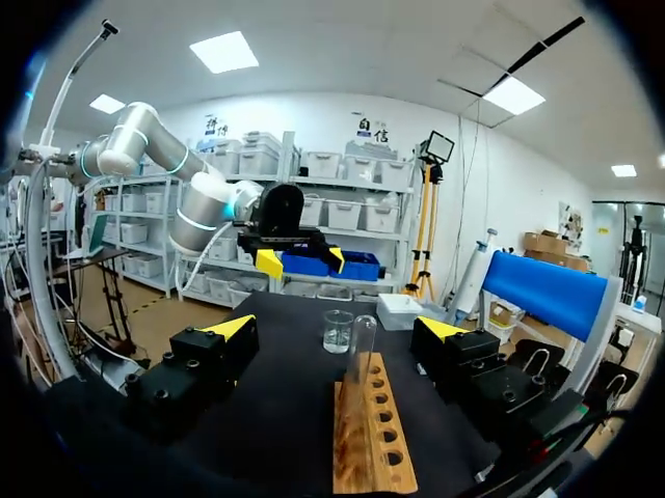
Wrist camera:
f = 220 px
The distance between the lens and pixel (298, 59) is 64.7 in.
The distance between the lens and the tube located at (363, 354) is 6.8 in.
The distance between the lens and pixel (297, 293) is 79.0 in.
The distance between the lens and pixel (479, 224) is 94.4 in.
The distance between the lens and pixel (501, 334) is 58.8 in.
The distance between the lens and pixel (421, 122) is 90.0 in.
